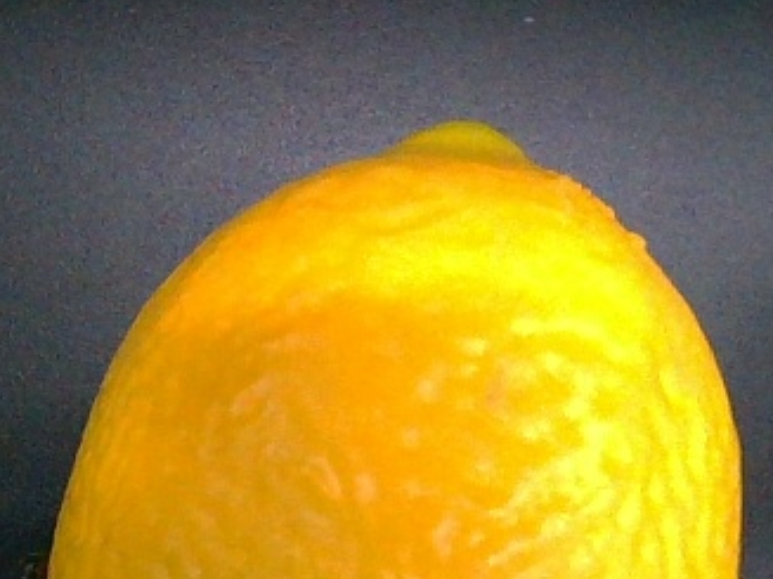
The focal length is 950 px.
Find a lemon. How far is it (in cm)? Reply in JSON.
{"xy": [395, 535], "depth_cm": 6.4}
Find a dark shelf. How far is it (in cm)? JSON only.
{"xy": [232, 17], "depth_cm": 13.4}
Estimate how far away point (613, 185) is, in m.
0.14
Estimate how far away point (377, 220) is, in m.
0.07
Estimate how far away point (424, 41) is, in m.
0.14
